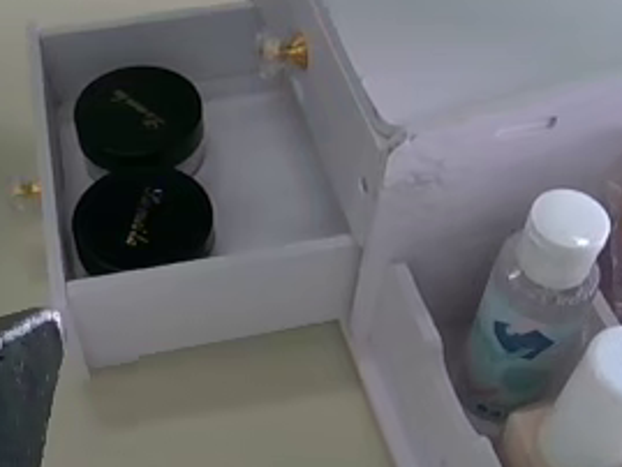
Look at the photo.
- Give me the depth of the spot at 322,412.
- 34.8 cm from the camera.
- What's the length of the vector from the spot at 322,5 to the spot at 542,306?
- Just about 12.9 cm.
- depth of the spot at 306,230
- 39.3 cm, roughly.
